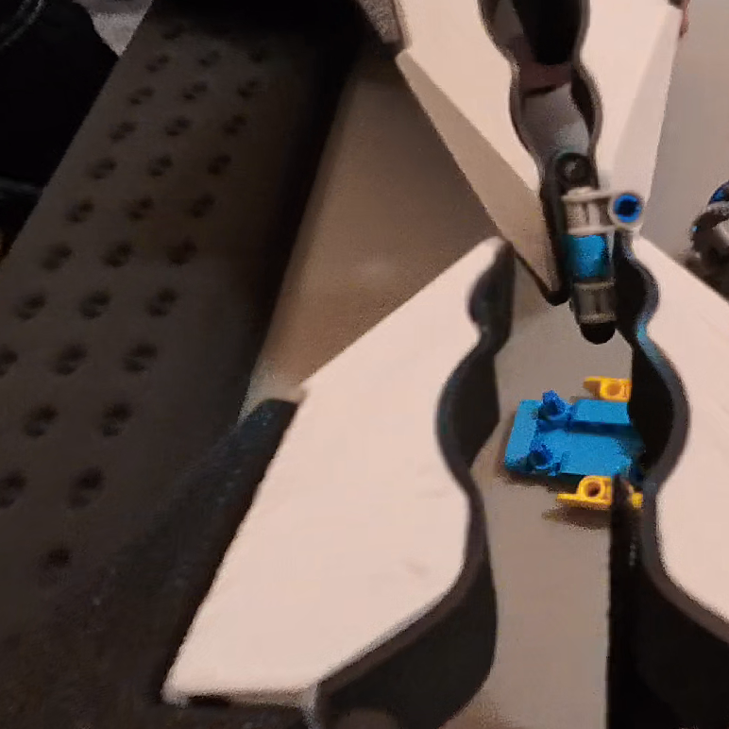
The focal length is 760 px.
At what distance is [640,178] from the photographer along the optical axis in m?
0.153

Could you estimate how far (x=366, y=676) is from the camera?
0.068 meters

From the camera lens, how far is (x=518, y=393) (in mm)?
238

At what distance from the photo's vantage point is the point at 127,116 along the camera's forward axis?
33.8cm

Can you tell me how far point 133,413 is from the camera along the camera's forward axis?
0.838ft

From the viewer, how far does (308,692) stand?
0.068 meters

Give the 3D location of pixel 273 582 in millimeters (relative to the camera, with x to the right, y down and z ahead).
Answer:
(-7, 20, 78)

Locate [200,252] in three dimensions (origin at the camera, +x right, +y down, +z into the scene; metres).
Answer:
(-0.050, -0.039, 0.285)

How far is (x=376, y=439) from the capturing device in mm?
91

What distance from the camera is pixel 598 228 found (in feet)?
0.471

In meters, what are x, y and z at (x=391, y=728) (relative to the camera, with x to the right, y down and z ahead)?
(0.003, 0.028, 0.062)

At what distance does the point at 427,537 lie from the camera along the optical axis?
7.8 centimetres
